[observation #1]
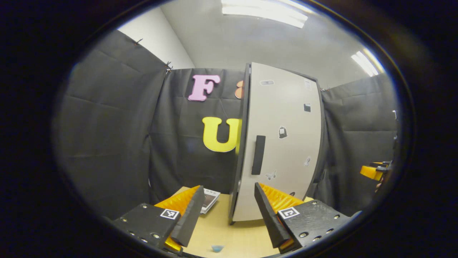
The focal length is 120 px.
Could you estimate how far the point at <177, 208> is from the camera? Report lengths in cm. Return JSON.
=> {"value_cm": 6.9}
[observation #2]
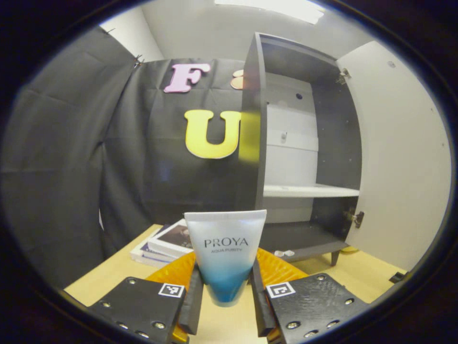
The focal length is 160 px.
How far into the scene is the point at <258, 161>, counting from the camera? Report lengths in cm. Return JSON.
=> {"value_cm": 8.0}
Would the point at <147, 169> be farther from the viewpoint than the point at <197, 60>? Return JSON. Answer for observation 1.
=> {"value": false}
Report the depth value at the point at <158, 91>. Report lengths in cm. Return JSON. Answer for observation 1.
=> {"value_cm": 24.5}
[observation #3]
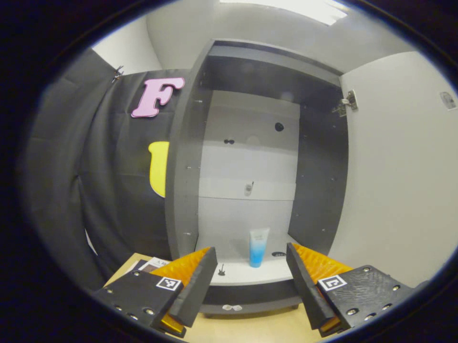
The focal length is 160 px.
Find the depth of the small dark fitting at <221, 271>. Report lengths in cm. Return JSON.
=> {"value_cm": 32.5}
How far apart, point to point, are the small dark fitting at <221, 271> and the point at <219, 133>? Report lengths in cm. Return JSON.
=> {"value_cm": 51.8}
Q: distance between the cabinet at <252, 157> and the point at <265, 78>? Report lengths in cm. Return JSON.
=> {"value_cm": 33.0}
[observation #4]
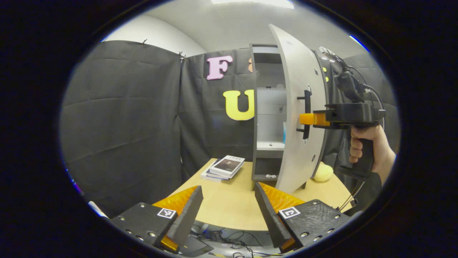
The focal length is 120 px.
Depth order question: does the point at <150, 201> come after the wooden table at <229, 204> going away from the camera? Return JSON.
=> {"value": true}
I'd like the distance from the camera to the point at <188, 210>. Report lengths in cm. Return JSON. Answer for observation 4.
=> {"value_cm": 8.3}
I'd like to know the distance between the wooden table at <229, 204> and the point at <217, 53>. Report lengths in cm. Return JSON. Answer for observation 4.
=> {"value_cm": 159.7}
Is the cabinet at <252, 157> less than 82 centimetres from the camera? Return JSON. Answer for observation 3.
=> {"value": true}
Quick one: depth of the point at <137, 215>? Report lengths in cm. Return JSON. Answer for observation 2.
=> {"value_cm": 18.6}
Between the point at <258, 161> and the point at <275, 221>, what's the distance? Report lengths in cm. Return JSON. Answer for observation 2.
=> {"value_cm": 10.4}
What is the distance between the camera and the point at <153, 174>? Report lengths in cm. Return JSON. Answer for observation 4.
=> {"value_cm": 82.9}
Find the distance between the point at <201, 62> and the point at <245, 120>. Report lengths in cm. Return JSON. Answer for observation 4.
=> {"value_cm": 90.8}
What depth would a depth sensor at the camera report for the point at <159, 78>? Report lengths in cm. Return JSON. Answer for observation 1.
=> {"value_cm": 24.5}
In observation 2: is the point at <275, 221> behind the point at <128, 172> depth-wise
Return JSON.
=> {"value": false}
